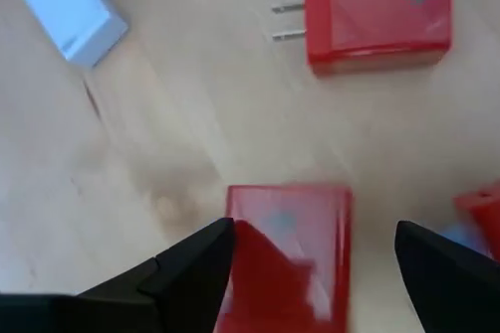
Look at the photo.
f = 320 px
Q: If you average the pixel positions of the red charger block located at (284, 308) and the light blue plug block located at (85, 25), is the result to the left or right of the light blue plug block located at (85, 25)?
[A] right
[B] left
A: [A]
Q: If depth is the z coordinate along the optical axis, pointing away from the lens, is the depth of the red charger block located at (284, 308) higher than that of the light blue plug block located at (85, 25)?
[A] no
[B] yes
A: [A]
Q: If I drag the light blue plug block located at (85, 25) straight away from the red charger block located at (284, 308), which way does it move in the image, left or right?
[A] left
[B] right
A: [A]
